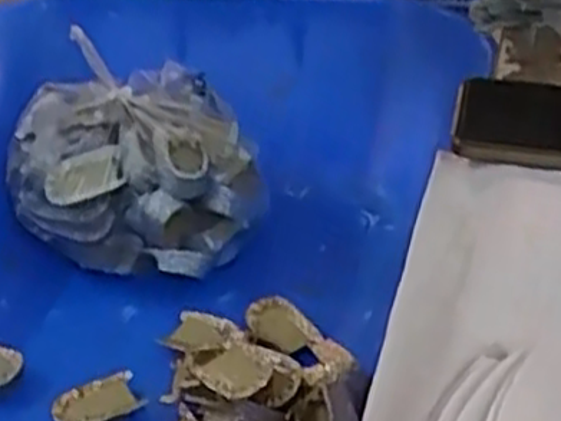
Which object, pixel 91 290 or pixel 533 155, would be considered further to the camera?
pixel 91 290

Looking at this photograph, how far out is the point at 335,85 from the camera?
0.90m

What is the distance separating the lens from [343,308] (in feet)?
2.56

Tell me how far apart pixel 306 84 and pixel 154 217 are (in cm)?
23.2

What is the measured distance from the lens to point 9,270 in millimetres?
863

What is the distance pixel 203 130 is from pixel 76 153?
10.7 centimetres

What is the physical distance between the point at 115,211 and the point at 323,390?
26.6 centimetres

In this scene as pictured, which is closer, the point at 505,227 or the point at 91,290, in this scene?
the point at 505,227

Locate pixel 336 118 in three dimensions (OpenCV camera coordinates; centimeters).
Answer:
(5.4, -8.8, 90.5)

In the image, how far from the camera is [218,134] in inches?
32.47

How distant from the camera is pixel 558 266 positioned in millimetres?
443

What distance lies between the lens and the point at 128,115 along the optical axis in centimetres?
80.9

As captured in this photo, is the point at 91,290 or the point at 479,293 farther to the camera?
the point at 91,290

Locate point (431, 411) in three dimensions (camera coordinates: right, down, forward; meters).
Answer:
(0.057, 0.076, 0.354)

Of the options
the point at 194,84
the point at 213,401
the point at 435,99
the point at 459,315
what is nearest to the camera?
the point at 459,315

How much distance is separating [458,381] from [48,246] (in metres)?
0.57

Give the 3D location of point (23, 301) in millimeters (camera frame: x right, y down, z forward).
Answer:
(-226, 80, 850)

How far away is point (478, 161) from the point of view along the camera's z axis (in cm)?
50.1

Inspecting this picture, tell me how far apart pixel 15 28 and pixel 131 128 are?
203mm

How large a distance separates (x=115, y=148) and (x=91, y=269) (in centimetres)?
11.9

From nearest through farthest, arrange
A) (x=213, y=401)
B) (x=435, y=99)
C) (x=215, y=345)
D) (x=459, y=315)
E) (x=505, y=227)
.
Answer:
(x=459, y=315) < (x=505, y=227) < (x=213, y=401) < (x=215, y=345) < (x=435, y=99)

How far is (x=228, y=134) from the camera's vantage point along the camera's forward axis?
828mm

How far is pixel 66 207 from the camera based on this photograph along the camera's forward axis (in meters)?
0.79
